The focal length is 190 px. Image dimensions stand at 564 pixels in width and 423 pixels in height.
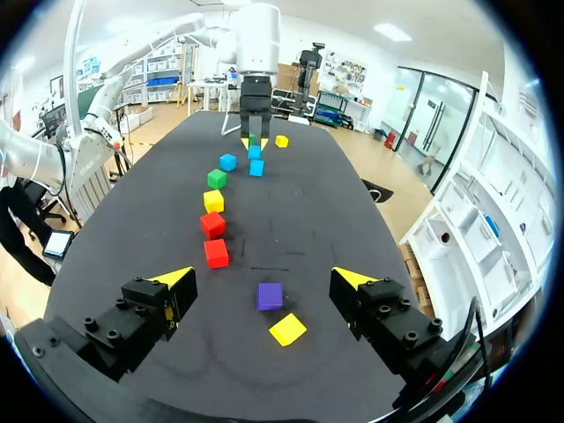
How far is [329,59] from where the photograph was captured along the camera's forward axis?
3343mm

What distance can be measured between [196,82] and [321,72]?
3.157m

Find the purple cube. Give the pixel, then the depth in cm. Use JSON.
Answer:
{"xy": [270, 296], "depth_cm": 21.1}

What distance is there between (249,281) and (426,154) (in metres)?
4.585

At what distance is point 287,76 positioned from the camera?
3413mm

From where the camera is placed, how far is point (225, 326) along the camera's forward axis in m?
0.197

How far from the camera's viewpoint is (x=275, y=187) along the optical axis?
1.423ft

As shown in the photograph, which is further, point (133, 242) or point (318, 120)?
point (318, 120)

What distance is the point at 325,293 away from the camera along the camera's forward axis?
25.5cm

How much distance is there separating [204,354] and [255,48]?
0.534m

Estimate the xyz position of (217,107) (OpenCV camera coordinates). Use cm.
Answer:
(-107.8, -200.4, 337.1)

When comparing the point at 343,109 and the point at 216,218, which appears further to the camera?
the point at 343,109

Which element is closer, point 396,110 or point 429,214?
point 429,214

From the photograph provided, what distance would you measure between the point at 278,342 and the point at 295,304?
6.3 centimetres

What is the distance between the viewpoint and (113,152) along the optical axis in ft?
1.737

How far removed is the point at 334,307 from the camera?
238mm

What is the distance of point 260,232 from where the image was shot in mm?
327

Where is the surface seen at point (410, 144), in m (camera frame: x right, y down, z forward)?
(3.421, -1.461, 3.405)
